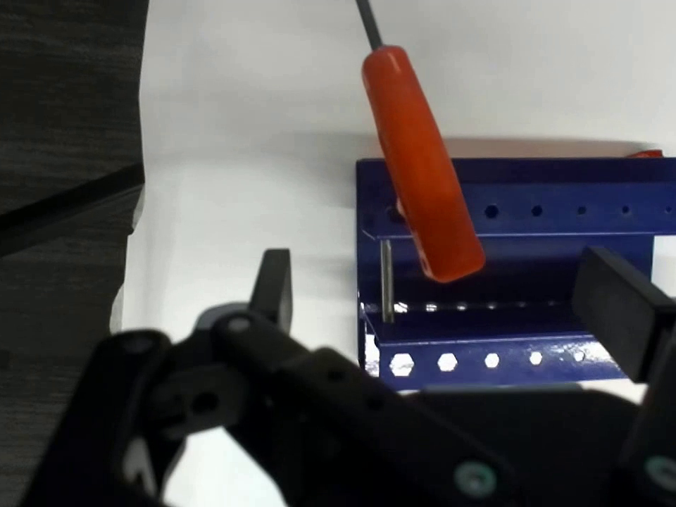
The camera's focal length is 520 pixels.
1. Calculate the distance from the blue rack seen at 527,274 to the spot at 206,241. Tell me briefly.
Approximately 19.3 cm.
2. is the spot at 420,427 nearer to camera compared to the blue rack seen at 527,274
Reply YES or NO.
YES
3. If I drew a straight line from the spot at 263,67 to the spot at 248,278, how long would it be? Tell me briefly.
About 12.6 cm, straight-line.
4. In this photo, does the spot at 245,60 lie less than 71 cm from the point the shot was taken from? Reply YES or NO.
YES
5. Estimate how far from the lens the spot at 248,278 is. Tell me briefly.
I'd estimate 31.5 cm.
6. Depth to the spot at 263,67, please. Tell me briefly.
30.9 cm.
